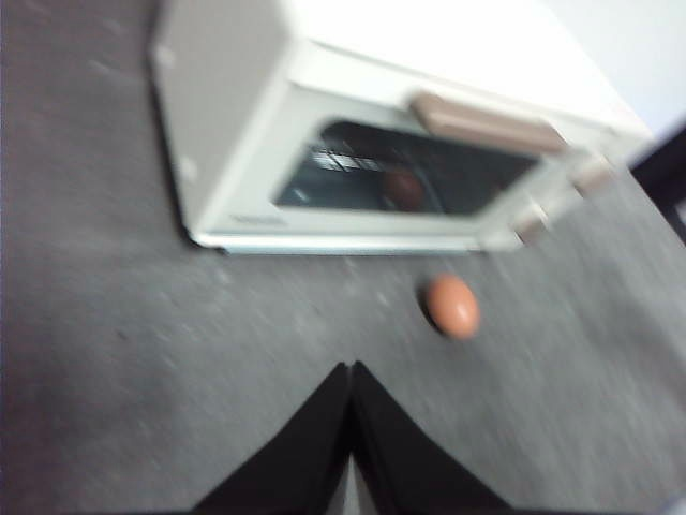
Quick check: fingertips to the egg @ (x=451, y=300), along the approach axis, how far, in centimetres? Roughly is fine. 30 centimetres
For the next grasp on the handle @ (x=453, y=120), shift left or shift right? Right
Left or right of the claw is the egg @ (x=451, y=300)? Right
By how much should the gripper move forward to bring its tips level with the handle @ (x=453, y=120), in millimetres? 184 millimetres
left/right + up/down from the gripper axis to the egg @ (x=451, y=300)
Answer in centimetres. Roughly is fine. Right 9 centimetres / down 12 centimetres
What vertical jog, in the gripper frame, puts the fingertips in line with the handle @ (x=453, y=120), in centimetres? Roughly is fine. Up 5 centimetres
